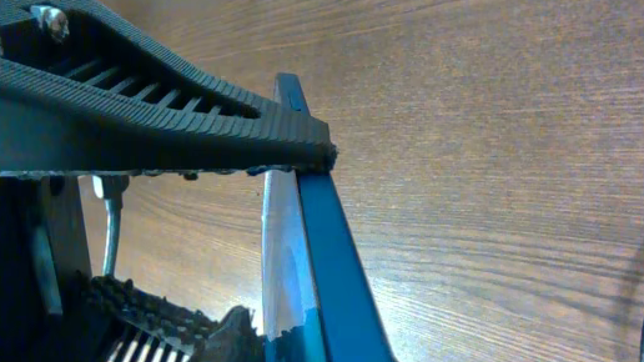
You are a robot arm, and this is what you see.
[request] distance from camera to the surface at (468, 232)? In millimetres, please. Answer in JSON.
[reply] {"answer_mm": 242}
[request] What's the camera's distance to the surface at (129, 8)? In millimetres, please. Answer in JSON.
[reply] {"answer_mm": 563}
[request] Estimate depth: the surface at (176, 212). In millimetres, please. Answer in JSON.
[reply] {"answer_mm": 461}
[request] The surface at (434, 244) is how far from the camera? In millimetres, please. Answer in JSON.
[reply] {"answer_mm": 255}
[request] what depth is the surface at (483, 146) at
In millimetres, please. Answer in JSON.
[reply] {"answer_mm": 237}
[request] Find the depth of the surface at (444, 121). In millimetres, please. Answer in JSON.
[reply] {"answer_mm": 252}
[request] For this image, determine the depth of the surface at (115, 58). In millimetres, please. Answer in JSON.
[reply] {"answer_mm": 85}
